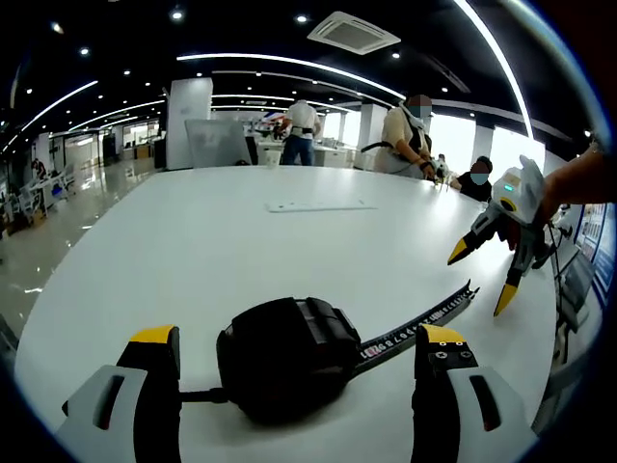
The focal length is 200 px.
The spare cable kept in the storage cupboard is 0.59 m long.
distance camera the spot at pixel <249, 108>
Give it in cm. Roughly 529.5cm.
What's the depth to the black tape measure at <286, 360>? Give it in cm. Roughly 7.9cm.
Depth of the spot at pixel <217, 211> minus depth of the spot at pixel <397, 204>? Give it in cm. Roughly -19.9cm.
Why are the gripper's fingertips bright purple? They're not purple; they're yellow.
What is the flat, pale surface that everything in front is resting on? A white table
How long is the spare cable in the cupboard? The spare cable is 0.59 m long.
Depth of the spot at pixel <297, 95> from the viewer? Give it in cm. Roughly 537.6cm.
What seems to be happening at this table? Hand-held grippers seem to be being used to handle a tape measure and pull out its strip.
